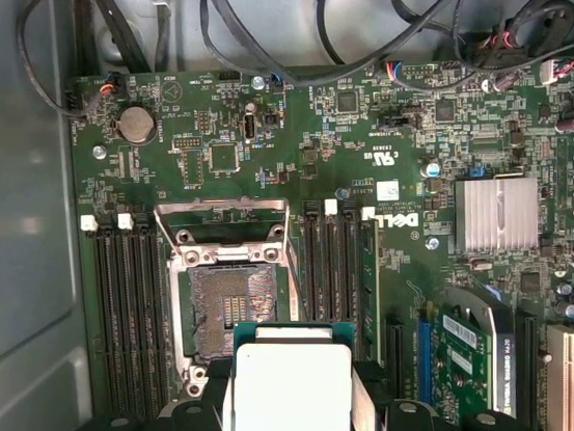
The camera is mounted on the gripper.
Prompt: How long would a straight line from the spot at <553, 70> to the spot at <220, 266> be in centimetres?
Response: ~22.8 centimeters

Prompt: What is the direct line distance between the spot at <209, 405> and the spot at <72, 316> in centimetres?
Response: ~16.1 centimeters

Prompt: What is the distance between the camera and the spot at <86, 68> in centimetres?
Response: ~24.8 centimeters

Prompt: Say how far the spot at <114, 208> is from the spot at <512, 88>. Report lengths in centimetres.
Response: ~24.9 centimeters

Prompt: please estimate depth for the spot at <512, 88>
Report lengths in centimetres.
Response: ~25.0 centimeters

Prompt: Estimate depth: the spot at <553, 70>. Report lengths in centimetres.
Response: ~24.5 centimeters

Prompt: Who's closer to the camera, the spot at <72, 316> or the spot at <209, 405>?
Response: the spot at <209, 405>

